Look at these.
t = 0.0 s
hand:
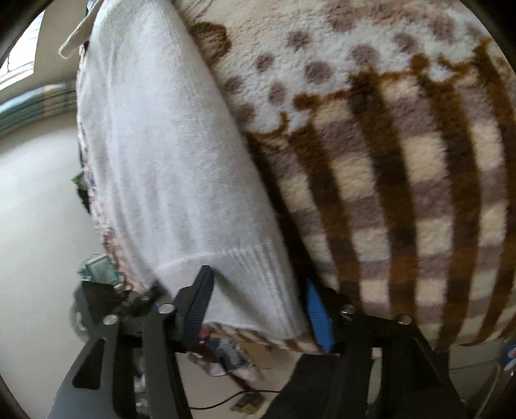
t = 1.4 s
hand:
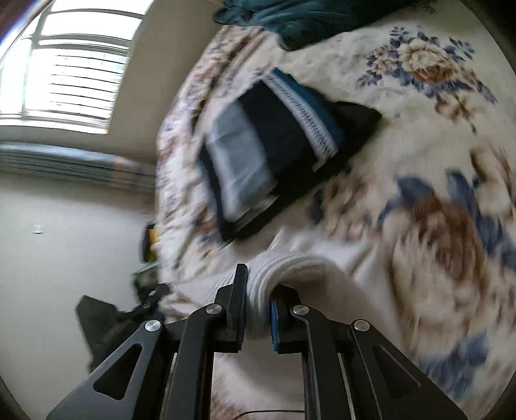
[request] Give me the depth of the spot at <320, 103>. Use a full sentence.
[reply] The z-distance from the camera to the spot at <320, 103> is 11.5 inches.
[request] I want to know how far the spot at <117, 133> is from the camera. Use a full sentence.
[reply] Seen from the camera, the spot at <117, 133> lies at a depth of 48.3 inches.
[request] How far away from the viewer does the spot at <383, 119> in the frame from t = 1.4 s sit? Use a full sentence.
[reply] Measured from the camera, the spot at <383, 119> in the frame from t = 1.4 s is 9.6 inches away.
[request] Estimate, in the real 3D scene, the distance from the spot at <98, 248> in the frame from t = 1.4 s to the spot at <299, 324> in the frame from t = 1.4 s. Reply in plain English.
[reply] Straight-line distance, the spot at <98, 248> in the frame from t = 1.4 s to the spot at <299, 324> in the frame from t = 1.4 s: 80.9 inches.
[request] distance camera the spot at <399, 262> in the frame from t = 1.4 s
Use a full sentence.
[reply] The spot at <399, 262> in the frame from t = 1.4 s has a depth from the camera of 8.3 inches.
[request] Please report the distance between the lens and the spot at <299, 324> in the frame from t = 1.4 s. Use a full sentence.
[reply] The depth of the spot at <299, 324> in the frame from t = 1.4 s is 2.7 inches.
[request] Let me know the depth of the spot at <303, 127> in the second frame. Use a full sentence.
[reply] The spot at <303, 127> in the second frame sits 11.7 inches from the camera.
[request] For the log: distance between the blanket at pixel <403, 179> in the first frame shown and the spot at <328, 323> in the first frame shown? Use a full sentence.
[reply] The segment joining the blanket at pixel <403, 179> in the first frame shown and the spot at <328, 323> in the first frame shown has a length of 2.4 inches.
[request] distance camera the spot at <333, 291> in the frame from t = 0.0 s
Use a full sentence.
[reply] Relative to the camera, the spot at <333, 291> in the frame from t = 0.0 s sits at a depth of 3.5 inches.
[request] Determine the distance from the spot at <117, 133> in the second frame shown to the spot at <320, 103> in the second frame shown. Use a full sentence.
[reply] The distance from the spot at <117, 133> in the second frame shown to the spot at <320, 103> in the second frame shown is 65.2 inches.
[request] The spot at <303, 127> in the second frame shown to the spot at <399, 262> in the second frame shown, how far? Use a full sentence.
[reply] The distance from the spot at <303, 127> in the second frame shown to the spot at <399, 262> in the second frame shown is 10.0 inches.
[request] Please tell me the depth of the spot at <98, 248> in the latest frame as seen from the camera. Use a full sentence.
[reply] The distance from the camera to the spot at <98, 248> in the latest frame is 56.3 inches.
